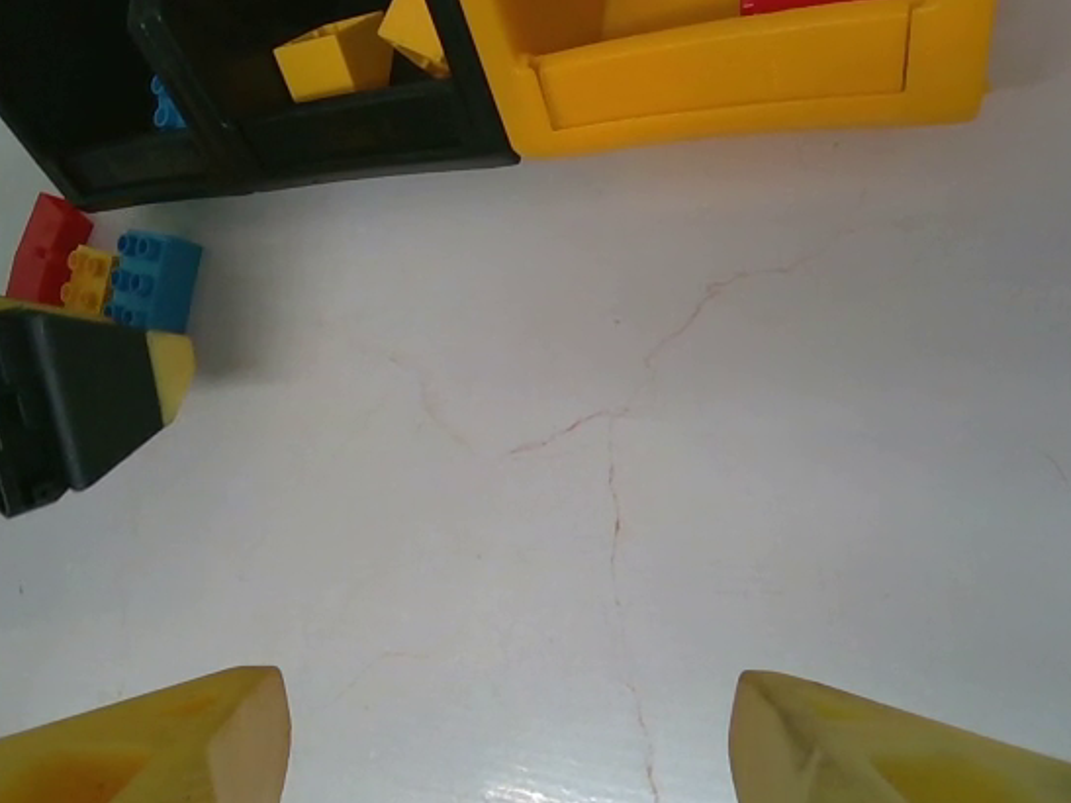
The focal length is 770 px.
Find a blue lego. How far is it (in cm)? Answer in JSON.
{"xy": [157, 275], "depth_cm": 34.1}
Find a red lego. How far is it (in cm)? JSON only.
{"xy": [57, 226], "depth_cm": 39.2}
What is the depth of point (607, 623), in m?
0.234
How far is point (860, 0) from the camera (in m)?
0.167
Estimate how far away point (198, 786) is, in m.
0.069
